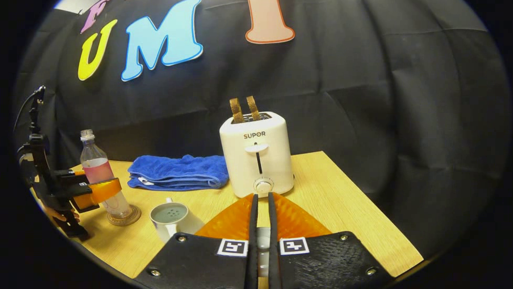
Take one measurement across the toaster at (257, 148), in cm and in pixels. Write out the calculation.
Actual size: about 11.6 cm
Edge pixels: (224, 154), (288, 144)
Size in the image = sqrt((288 - 224)^2 + (154 - 144)^2) = 65 px
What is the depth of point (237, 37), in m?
0.468
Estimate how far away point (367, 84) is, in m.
0.408
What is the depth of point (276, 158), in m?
0.286
